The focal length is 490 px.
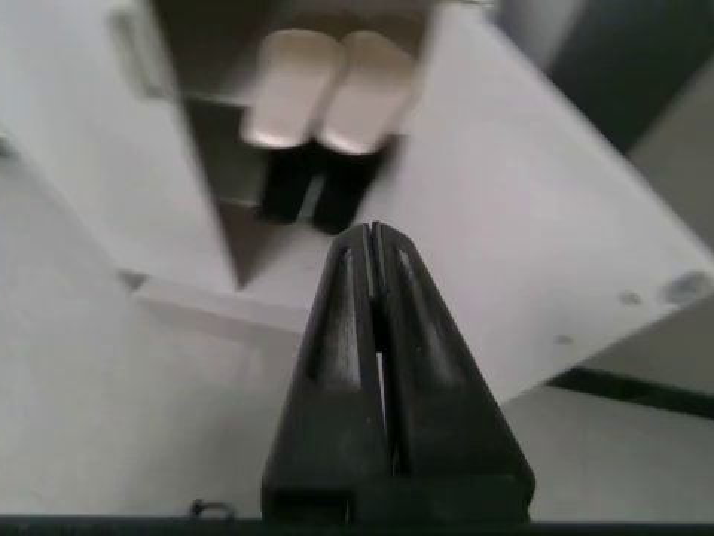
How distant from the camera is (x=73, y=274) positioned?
1260 mm

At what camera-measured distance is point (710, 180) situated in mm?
450

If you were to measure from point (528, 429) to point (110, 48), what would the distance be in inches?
43.26

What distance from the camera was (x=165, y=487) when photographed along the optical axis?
104.3 centimetres

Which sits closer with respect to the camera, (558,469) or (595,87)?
(595,87)

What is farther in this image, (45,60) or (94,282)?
(94,282)

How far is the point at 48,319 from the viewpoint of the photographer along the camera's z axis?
1208mm

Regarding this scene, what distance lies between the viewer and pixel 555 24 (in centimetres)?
66.6

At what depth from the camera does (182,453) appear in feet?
3.52

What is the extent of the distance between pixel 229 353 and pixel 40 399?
455 mm

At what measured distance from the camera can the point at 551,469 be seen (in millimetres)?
1090

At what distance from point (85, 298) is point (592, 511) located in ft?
4.29

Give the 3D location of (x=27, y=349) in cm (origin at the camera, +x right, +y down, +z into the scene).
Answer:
(-82.4, 20.2, 116.8)

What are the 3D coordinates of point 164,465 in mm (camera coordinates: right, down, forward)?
(-431, 440, 1061)

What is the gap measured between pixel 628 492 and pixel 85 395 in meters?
1.25

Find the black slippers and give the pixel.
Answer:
[342, 194]

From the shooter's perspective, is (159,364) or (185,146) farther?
(159,364)

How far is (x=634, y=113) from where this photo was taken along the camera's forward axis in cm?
43.4
